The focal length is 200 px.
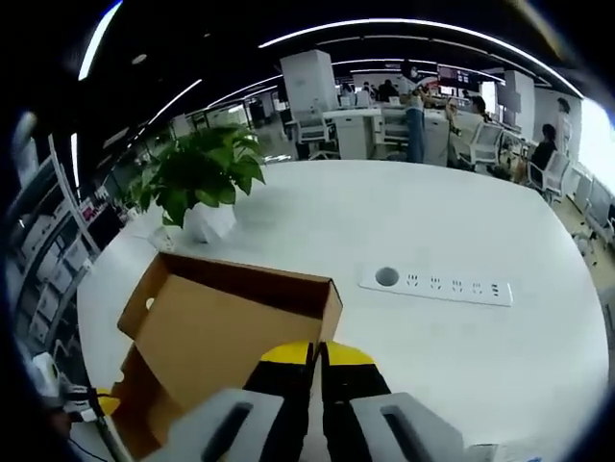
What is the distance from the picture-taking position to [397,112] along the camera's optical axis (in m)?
2.104

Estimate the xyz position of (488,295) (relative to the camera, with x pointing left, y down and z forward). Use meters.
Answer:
(-0.296, 0.083, 0.252)

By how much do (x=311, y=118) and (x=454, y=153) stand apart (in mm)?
2087

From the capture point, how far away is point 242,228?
53.4cm

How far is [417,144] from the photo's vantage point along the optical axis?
81.17 inches

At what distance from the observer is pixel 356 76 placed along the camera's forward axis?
3831 millimetres

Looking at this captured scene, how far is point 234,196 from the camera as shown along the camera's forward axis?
459mm

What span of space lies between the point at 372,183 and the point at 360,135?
7.865 feet

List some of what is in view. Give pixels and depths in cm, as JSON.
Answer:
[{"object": "power strip", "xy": [437, 286], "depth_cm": 29.6}, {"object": "lid", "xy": [226, 322], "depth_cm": 17.7}]

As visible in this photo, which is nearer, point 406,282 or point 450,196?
point 406,282

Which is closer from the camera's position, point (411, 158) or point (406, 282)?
point (406, 282)

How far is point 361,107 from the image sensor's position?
12.168 ft

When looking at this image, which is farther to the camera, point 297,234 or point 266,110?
point 266,110

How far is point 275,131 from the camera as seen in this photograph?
4.523 m

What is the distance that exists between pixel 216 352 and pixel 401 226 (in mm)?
415

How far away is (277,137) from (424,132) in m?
3.633

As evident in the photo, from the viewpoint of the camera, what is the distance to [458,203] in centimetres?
45.8

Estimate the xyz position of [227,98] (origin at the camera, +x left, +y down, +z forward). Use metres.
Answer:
(2.559, -4.226, 4.184)
